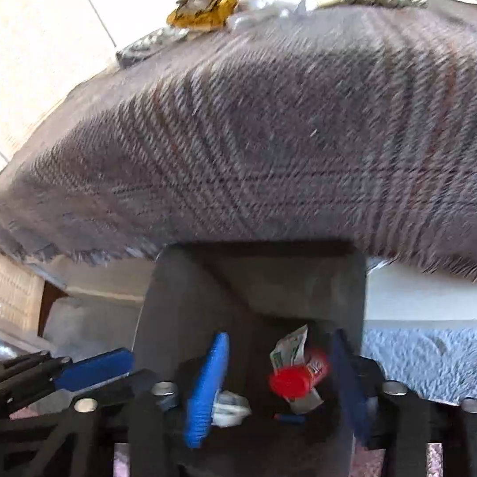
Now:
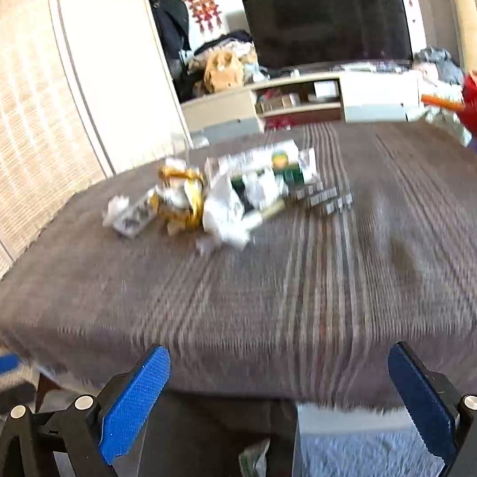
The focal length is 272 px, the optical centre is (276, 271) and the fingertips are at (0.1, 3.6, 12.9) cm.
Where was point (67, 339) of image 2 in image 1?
[41, 179]
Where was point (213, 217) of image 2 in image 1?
out of view
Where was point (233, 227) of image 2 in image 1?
out of view
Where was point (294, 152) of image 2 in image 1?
out of view
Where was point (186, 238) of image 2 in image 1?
[212, 32]
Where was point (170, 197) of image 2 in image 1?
out of view
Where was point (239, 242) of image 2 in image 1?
[290, 4]
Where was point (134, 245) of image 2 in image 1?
[144, 62]
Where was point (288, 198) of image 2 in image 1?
out of view
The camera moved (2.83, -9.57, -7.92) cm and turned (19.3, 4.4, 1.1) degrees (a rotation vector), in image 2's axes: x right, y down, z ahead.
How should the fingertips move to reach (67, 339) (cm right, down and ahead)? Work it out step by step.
Same point in image 1: (41, 179)
Lens distortion: too large to triangulate
Depth by eye ≈ 22.1 cm
Right of the camera ≈ -22.4 cm
Down from the camera ≈ 7.4 cm
From the fingertips = (right, down, depth) - fingertips = (-22.4, 7.4, 22.1) - (0.1, 3.6, 12.9) = (-22.5, 3.8, 9.2) cm
Between the fingers? no
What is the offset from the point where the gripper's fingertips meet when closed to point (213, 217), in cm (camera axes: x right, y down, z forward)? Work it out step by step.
Same point in image 1: out of view, so can't triangulate
Depth by eye ≈ 24.5 cm
Right of the camera ≈ -5.8 cm
Down from the camera ≈ -5.0 cm
From the fingertips = (right, down, depth) - fingertips = (-5.8, -5.0, 24.5) - (0.1, 3.6, 12.9) = (-5.9, -8.6, 11.6) cm
Between the fingers? no
